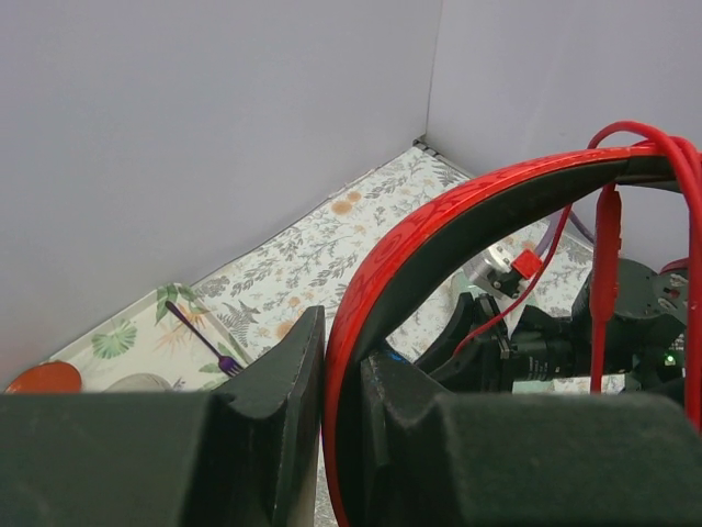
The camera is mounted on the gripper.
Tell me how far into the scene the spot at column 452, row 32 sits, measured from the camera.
Approximately 0.807 metres.

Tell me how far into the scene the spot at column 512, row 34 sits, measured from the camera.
Approximately 0.721 metres.

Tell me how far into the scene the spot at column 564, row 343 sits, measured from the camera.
Approximately 0.376 metres.

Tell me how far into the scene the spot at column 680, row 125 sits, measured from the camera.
Approximately 0.608 metres.

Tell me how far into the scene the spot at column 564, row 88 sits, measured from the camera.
Approximately 0.703 metres.

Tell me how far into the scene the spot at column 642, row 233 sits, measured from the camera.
Approximately 0.732 metres.

